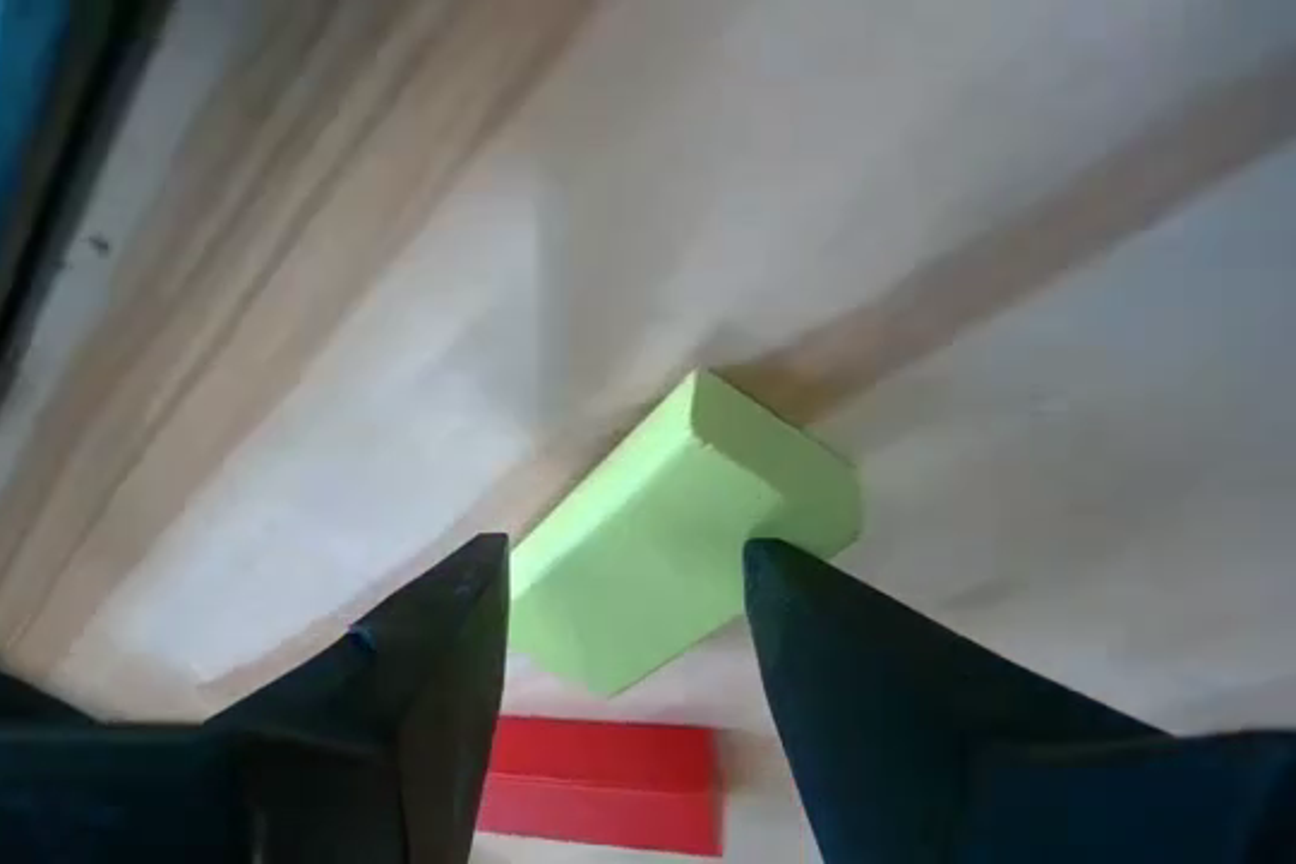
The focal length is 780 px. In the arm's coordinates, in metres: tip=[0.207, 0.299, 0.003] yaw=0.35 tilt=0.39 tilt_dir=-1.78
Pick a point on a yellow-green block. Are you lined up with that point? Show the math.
Yellow-green block: at (716, 478)
Going straight down, the gripper lands at: (651, 547)
Error right in the image: about 0.008 m
Error up in the image: about 0.015 m
Image right, in the arm's axes = (cos(yaw), sin(yaw)) = (cos(0.35), sin(0.35)) = (0.939, 0.343)
Image up, in the arm's axes = (-sin(yaw), cos(yaw)) = (-0.343, 0.939)
Move = error right * image right + error up * image up = 0.008 * (0.939, 0.343) + 0.015 * (-0.343, 0.939) = (0.002, 0.017) m
New position = tip + move = (0.207, 0.299) + (0.002, 0.017) = (0.209, 0.316) m
Length of the move = sqrt(0.002^2 + 0.017^2) = 0.017 m
Lined up (within 0.02 m)? 0.017 < 0.02, so yes
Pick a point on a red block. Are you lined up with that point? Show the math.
Red block: at (608, 783)
Going straight down, the gripper lands at: (651, 547)
Error right in the image: about -0.006 m
Error up in the image: about -0.078 m
Image right, in the arm's axes = (cos(yaw), sin(yaw)) = (cos(0.35), sin(0.35)) = (0.939, 0.343)
Image up, in the arm's axes = (-sin(yaw), cos(yaw)) = (-0.343, 0.939)
Move = error right * image right + error up * image up = -0.006 * (0.939, 0.343) + (-0.078) * (-0.343, 0.939) = (0.021, -0.075) m
New position = tip + move = (0.207, 0.299) + (0.021, -0.075) = (0.228, 0.224) m
Length of the move = sqrt(0.021^2 + (-0.075)^2) = 0.078 m
Lined up (within 0.02 m)? 0.078 >= 0.02, so no
